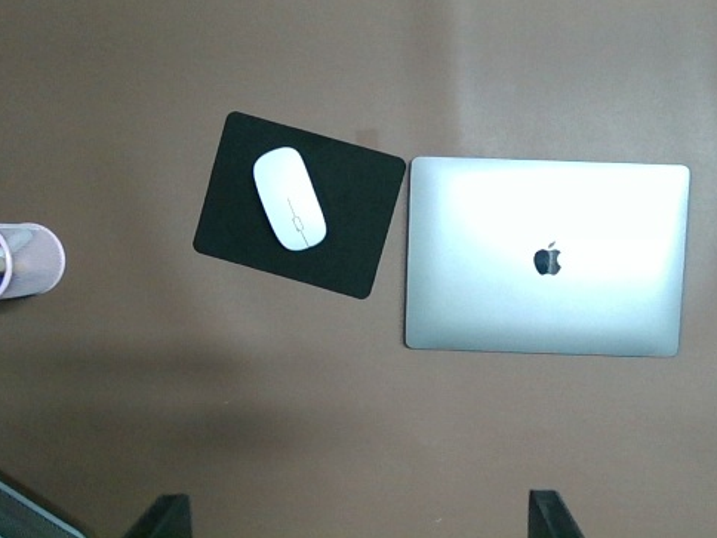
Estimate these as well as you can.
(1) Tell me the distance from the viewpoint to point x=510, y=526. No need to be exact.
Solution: 63 cm
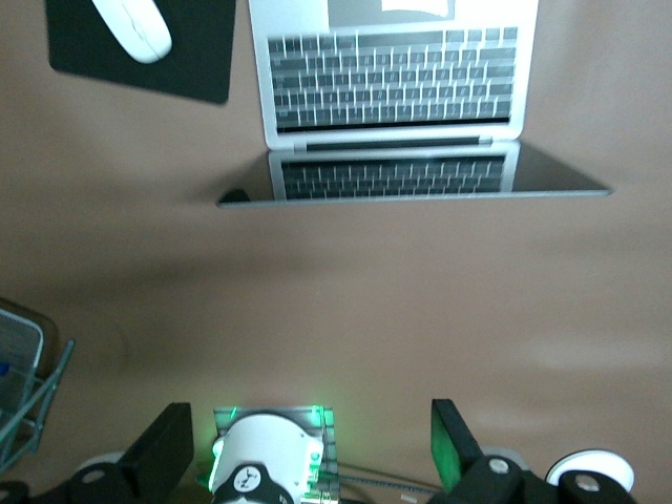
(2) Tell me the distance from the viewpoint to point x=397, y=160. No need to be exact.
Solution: 49 cm
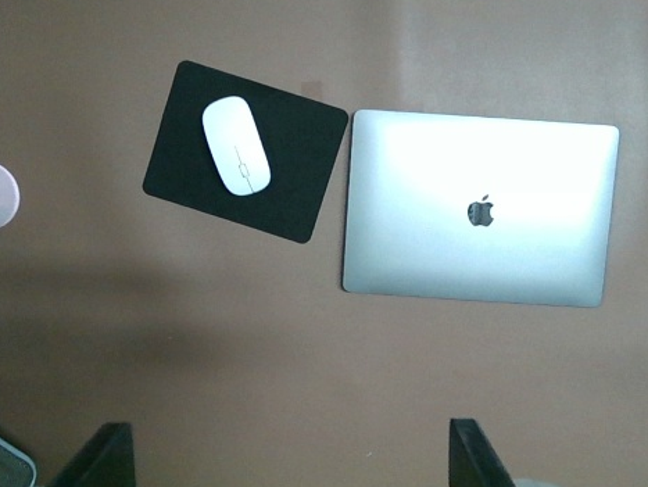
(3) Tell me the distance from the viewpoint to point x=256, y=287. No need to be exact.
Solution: 64 cm
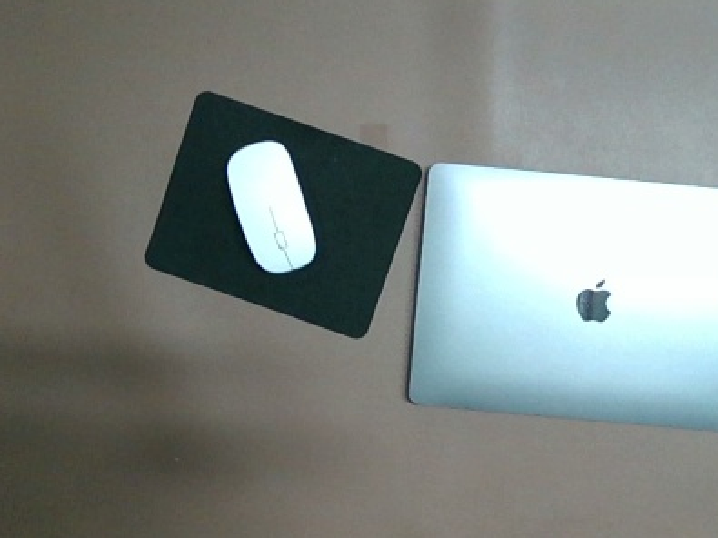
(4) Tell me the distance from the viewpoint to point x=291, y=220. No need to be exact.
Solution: 60 cm
